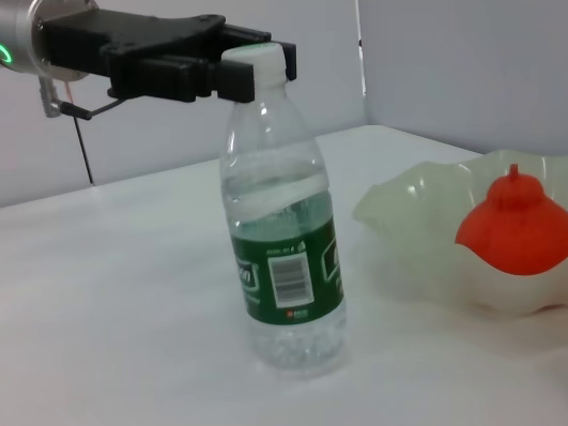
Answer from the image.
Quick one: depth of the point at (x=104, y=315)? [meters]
0.490 m

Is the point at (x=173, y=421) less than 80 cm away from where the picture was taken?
yes

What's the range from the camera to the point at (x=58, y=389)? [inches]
15.8 in

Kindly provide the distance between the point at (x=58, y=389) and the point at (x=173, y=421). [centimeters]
9.1 cm

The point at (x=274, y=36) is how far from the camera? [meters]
0.873 m

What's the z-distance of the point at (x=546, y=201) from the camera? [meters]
0.418 m

